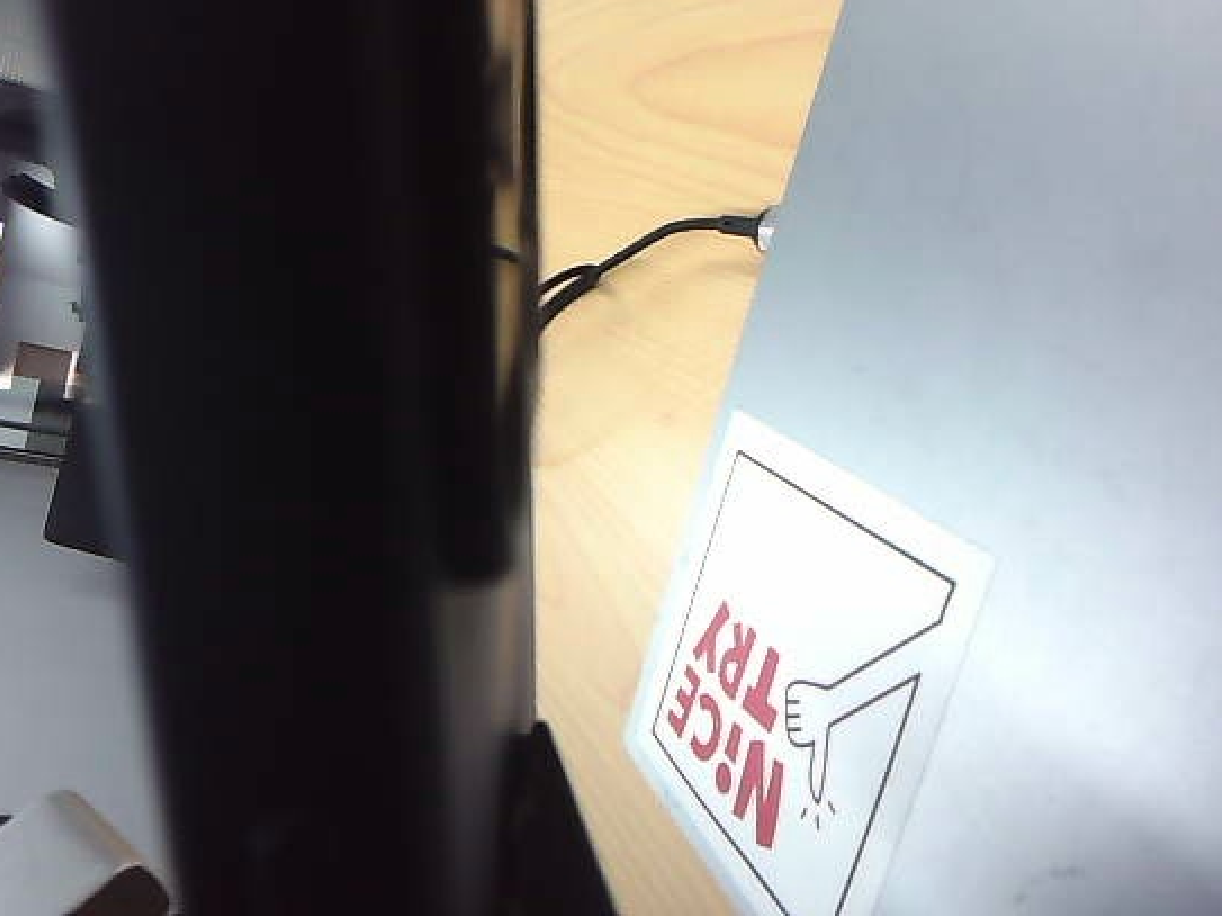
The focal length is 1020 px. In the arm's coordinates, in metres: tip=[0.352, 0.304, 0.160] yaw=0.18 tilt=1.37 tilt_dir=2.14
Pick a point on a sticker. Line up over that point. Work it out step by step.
Sticker: at (804, 656)
Spot straight below the gripper: (1180, 867)
Offset right in the image ≈ -0.069 m
Offset up in the image ≈ 0.047 m
Image right, in the arm's axes = (cos(yaw), sin(yaw)) = (cos(0.18), sin(0.18)) = (0.984, 0.179)
Image up, in the arm's axes = (-sin(yaw), cos(yaw)) = (-0.179, 0.984)
Move = offset right · image right + offset up · image up = -0.069 · (0.984, 0.179) + 0.047 · (-0.179, 0.984) = (-0.076, 0.034) m
Target = tip + move = (0.352, 0.304) + (-0.076, 0.034) = (0.276, 0.338) m
Length of the move = √((-0.076)² + 0.034²) = 0.083 m
Lined up to begin with (within 0.02 m)? 0.083 ≥ 0.02, so no
